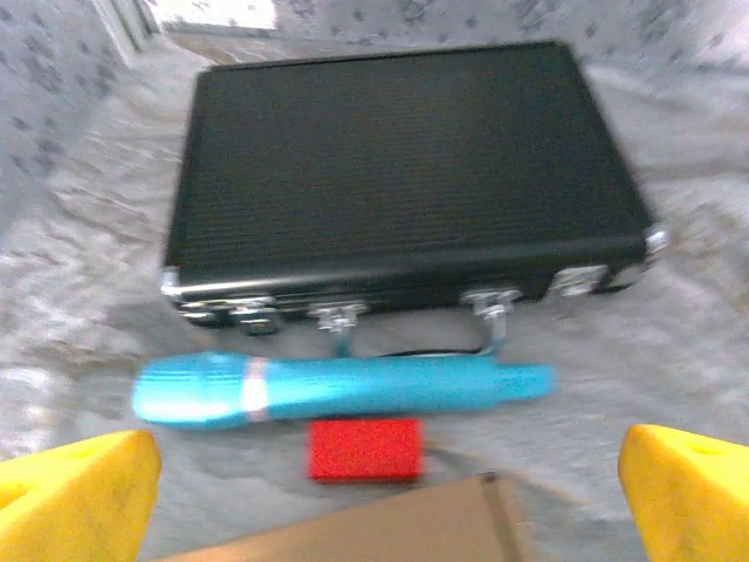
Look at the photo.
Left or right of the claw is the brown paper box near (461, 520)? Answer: Right.
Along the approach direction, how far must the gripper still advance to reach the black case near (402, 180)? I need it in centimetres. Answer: ~21.9 centimetres.
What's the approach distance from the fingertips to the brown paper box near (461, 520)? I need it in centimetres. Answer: ~7.0 centimetres.
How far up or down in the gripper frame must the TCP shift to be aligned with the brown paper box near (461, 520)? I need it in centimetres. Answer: Down: 11.3 centimetres.
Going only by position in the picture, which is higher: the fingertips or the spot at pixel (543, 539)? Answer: The fingertips.
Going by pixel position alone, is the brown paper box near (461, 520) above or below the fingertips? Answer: Below.
